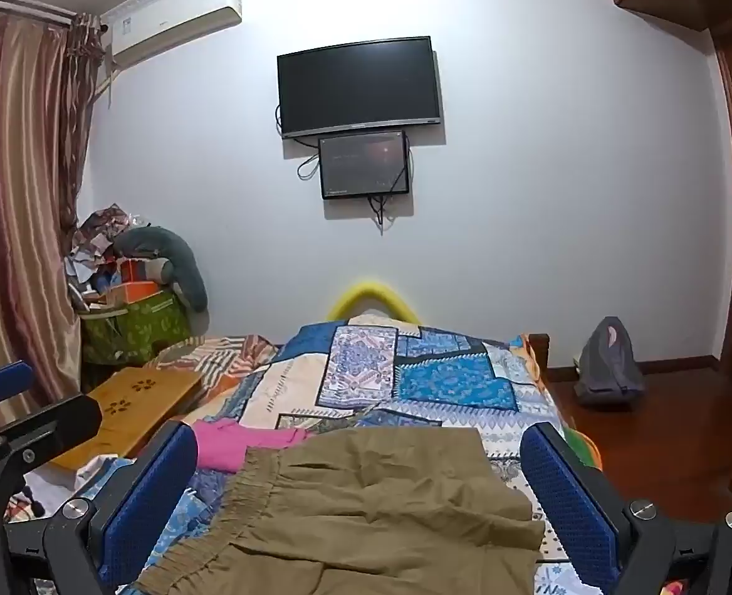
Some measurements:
[INFO] estimated depth of pixel (505, 275): 1.77m
[INFO] pixel (355, 23) camera range: 1.56m
[INFO] nearer to lens (pixel (611, 472) / pixel (569, 350)): Pixel (611, 472)
